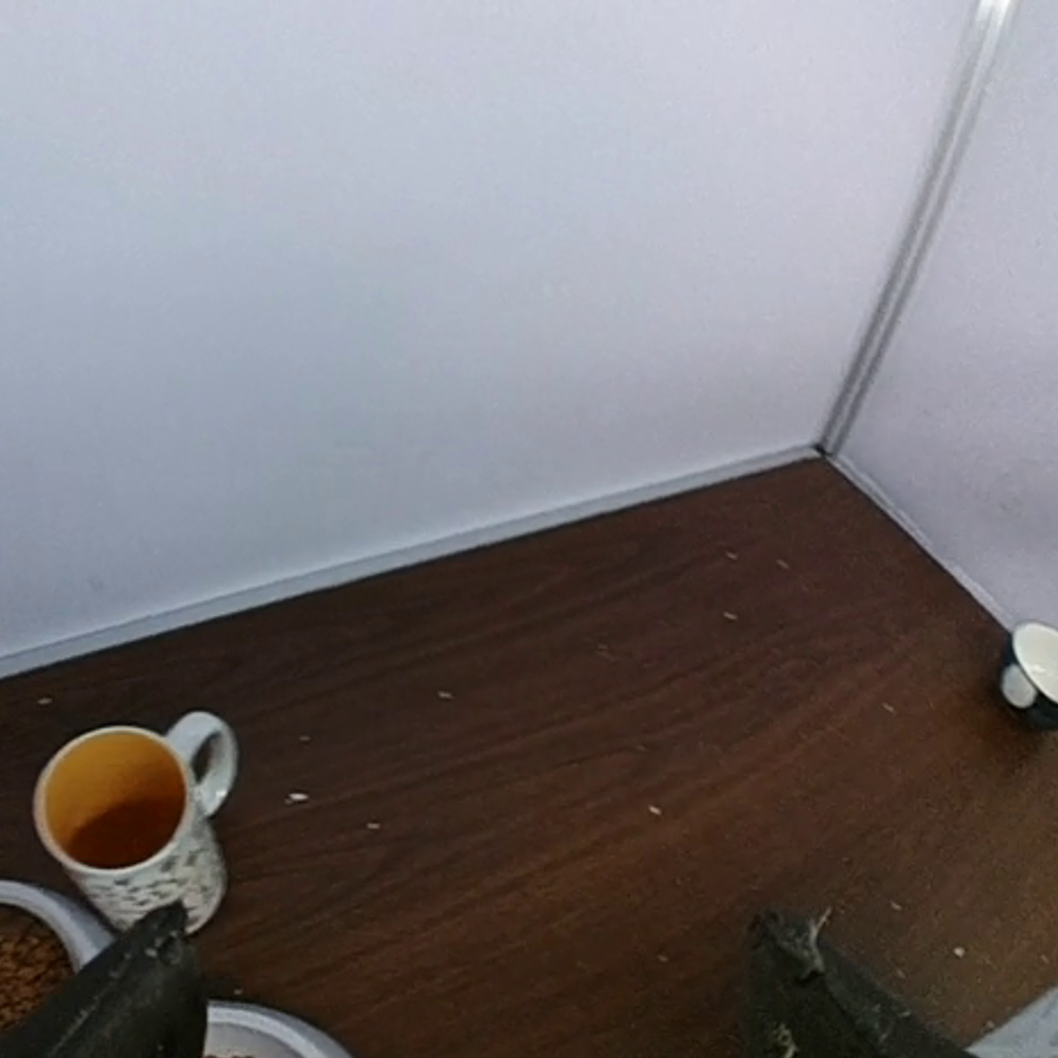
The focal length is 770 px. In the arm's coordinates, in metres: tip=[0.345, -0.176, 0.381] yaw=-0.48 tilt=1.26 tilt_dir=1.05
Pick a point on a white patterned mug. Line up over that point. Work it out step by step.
White patterned mug: pixel (121, 806)
Where the gripper would land: below the picture
Gap right in the picture ≈ -0.170 m
Gap up in the picture ≈ 0.167 m
Picture right, in the arm's axes = (cos(yaw), sin(yaw)) = (cos(-0.48), sin(-0.48)) = (0.887, -0.462)
Picture up, in the arm's axes = (-sin(yaw), cos(yaw)) = (0.462, 0.887)
Move = gap right · picture right + gap up · picture up = -0.170 · (0.887, -0.462) + 0.167 · (0.462, 0.887) = (-0.074, 0.227) m
New position = tip + move = (0.345, -0.176) + (-0.074, 0.227) = (0.271, 0.051) m
Length of the move = √((-0.074)² + 0.227²) = 0.239 m
Lined up already (within 0.02 m)? 0.239 ≥ 0.02, so no
